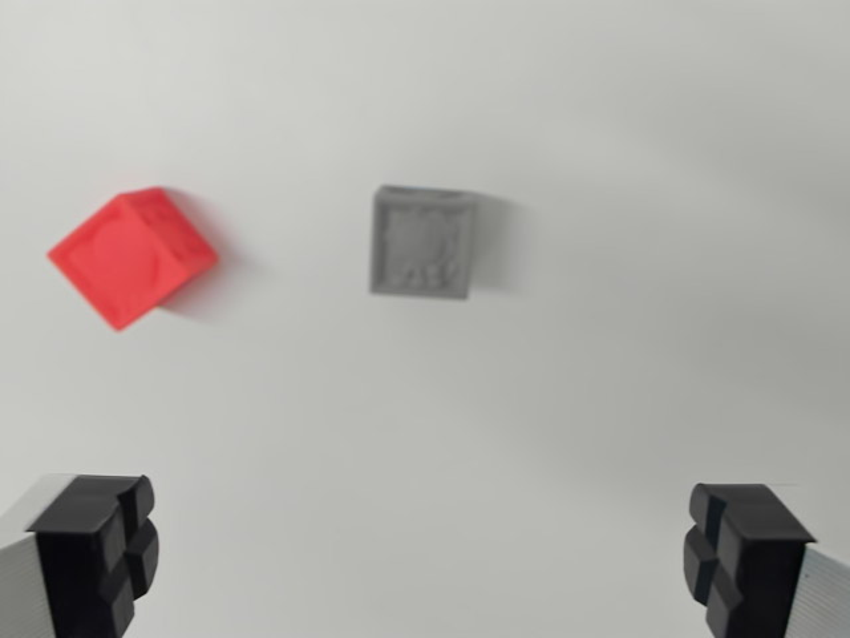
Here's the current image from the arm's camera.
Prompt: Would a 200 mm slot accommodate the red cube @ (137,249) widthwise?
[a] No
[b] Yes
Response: [b] Yes

